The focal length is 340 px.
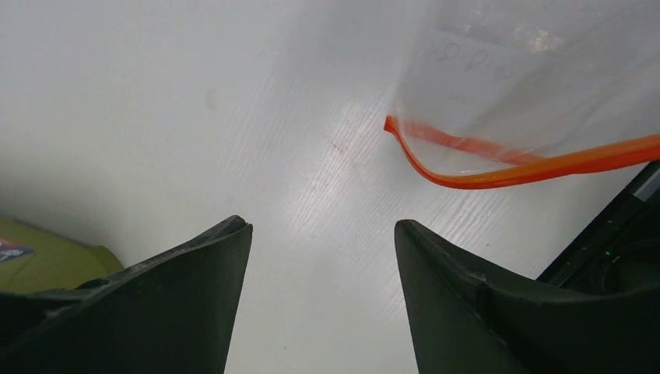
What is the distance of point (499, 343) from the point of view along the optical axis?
61 millimetres

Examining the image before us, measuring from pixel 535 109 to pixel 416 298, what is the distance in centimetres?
23.1

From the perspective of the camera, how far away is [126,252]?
420mm

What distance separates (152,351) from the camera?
2.66 inches

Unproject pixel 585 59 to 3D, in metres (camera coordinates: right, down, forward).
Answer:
(0.198, -0.096, 0.254)

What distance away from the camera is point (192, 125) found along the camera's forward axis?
0.358 metres

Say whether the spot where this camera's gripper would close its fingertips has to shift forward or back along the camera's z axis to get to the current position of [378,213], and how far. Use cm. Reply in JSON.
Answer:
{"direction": "forward", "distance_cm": 17.3}

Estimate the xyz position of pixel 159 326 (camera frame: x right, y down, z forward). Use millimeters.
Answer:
(-35, 30, 70)

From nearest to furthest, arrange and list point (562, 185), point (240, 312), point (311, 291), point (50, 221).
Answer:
point (562, 185) → point (311, 291) → point (240, 312) → point (50, 221)

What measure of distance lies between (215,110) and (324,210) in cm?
15.3

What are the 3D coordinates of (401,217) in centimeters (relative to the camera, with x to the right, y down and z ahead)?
(7.0, 3.0, 31.7)

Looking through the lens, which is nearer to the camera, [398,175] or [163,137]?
[398,175]

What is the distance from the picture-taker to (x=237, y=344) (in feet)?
1.318

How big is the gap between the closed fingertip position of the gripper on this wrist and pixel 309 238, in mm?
202

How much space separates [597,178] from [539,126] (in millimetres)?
62

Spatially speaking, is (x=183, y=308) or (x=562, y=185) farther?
(x=562, y=185)

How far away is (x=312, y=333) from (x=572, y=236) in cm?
26.9

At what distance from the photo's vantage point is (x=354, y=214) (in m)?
0.329

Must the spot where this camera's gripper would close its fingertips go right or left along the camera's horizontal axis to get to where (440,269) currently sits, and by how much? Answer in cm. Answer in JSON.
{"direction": "right", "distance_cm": 3.3}

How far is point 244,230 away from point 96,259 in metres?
0.364

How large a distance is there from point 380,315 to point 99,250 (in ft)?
1.163

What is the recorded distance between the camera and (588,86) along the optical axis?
10.13 inches

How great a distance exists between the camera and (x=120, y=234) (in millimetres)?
418

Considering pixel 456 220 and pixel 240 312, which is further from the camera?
pixel 240 312

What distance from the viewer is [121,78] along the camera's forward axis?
0.371 meters

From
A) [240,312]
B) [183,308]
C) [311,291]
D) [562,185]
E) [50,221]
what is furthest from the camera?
[50,221]

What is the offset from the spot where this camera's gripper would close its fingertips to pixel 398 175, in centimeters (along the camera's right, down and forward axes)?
(6.8, -2.7, 16.1)
